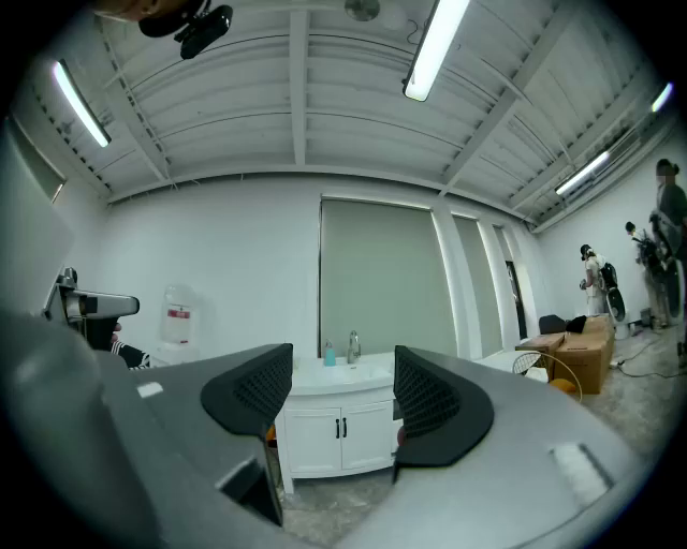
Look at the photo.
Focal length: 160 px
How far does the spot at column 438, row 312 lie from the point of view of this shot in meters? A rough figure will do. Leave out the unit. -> 1.6
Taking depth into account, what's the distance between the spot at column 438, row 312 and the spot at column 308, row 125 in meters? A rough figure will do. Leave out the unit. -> 2.4
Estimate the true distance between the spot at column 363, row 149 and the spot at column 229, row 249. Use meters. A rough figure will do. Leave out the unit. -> 1.7
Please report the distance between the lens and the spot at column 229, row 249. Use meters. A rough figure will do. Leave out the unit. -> 1.3
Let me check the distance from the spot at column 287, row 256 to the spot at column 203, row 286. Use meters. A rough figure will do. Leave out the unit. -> 0.8
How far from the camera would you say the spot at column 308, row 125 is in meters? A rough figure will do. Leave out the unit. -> 1.2
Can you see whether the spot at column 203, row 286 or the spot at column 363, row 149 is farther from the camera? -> spot at column 363, row 149
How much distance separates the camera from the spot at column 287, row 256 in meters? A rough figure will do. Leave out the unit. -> 1.4
